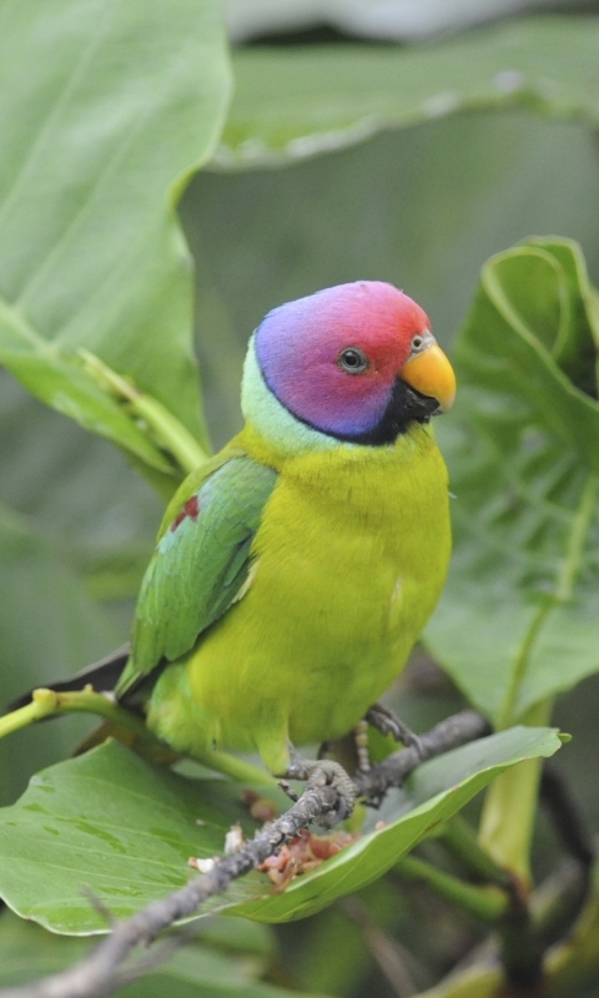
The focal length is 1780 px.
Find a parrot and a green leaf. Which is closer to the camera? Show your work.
Parrot: pixel (302, 535), depth ≈ 41.8 cm
Green leaf: pixel (406, 822), depth ≈ 35.9 cm
Depths: 35.9 < 41.8
Closer to the camera: green leaf
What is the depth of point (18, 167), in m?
0.493
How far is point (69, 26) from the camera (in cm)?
50.3
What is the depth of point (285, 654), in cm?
42.1
